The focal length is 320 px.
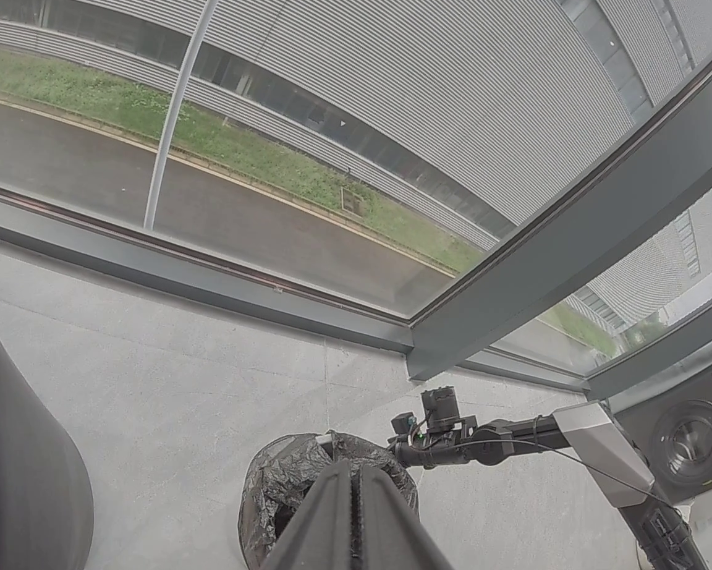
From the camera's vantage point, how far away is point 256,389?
59.0 cm

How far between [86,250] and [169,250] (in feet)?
0.535

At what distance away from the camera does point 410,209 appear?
625mm

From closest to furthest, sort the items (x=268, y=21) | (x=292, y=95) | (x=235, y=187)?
(x=268, y=21), (x=292, y=95), (x=235, y=187)

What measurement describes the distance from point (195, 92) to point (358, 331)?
23.60 inches

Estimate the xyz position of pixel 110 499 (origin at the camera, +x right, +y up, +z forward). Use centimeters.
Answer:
(-36.2, -31.2, 33.6)

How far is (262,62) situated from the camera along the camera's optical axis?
389 mm

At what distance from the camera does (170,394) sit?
488mm

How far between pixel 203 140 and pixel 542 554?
4.547 feet

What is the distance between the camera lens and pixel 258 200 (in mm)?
568

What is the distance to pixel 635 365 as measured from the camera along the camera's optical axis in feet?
4.692

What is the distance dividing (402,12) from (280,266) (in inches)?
20.98

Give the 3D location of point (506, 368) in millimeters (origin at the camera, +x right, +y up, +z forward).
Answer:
(566, -308, 1113)

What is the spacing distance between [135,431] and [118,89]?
53.2cm

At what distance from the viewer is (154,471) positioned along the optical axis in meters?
0.400

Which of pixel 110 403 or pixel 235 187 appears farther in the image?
pixel 235 187

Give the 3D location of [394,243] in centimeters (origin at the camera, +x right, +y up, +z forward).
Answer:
(8.3, 9.0, 69.1)

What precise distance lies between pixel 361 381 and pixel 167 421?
0.442 meters

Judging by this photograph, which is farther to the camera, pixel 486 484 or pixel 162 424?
pixel 486 484

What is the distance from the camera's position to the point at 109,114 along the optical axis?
1.282 feet

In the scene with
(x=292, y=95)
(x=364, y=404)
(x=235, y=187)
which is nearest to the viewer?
(x=292, y=95)

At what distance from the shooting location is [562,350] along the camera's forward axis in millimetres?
1257
